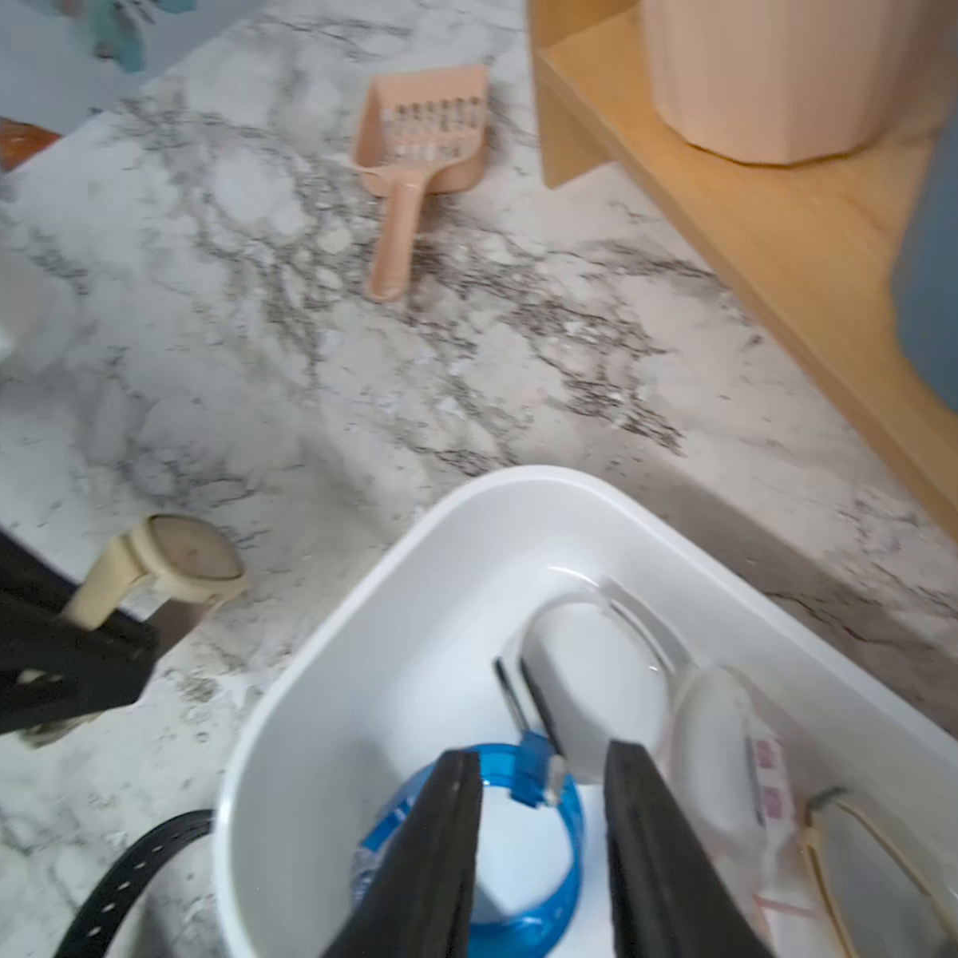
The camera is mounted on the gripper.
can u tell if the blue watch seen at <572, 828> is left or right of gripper Right.
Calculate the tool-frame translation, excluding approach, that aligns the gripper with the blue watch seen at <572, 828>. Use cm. Right 1 centimetre, down 8 centimetres.
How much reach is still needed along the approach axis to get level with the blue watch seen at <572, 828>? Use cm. 4 centimetres.
